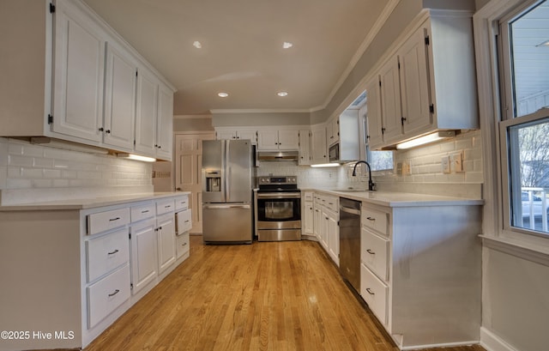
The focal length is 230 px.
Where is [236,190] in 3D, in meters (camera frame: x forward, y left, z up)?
(3.88, 0.64, -0.26)

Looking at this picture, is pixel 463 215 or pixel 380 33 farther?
pixel 380 33

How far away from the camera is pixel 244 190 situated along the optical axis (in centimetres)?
388

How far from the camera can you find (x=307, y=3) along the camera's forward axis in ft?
5.88

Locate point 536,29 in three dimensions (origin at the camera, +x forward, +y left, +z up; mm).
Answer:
(1205, -1372, 764)

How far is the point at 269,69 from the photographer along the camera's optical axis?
9.29ft

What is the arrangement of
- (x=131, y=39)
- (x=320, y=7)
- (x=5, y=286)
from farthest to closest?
(x=131, y=39), (x=320, y=7), (x=5, y=286)

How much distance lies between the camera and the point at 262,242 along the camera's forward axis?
3953 millimetres

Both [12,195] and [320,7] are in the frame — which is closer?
[12,195]

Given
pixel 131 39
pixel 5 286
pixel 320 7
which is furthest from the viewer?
pixel 131 39

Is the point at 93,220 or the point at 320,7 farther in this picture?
the point at 320,7

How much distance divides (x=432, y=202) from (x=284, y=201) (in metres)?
2.75

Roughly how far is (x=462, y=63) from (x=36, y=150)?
302cm

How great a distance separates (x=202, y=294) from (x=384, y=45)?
2.74 m

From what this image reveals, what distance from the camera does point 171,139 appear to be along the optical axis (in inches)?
127

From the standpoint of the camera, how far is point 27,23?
1528mm

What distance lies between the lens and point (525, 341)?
3.91 ft

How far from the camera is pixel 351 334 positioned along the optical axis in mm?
1549

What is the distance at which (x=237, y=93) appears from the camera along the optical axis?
3596mm

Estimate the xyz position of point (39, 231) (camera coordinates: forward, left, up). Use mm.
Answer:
(1422, 1450, -345)

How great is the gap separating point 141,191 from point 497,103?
3523 millimetres

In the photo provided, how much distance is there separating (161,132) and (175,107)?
1392 millimetres

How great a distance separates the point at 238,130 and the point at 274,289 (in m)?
3.00
